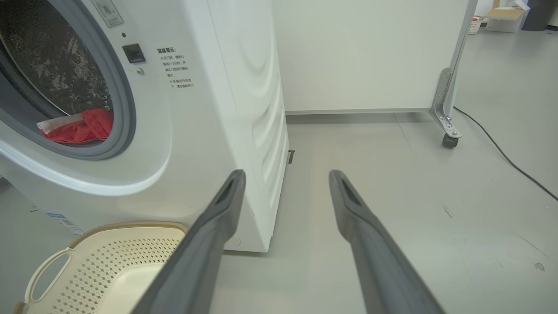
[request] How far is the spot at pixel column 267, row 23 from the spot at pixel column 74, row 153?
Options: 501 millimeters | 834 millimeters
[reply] 501 millimeters
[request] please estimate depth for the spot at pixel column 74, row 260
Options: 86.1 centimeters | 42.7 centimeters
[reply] 42.7 centimeters
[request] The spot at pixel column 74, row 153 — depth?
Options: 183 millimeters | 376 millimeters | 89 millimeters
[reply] 376 millimeters
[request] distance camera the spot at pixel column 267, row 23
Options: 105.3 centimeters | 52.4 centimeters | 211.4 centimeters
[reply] 52.4 centimeters
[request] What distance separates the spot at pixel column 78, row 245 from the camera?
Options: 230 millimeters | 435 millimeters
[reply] 435 millimeters
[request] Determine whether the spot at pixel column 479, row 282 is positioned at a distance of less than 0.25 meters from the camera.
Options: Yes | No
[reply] No
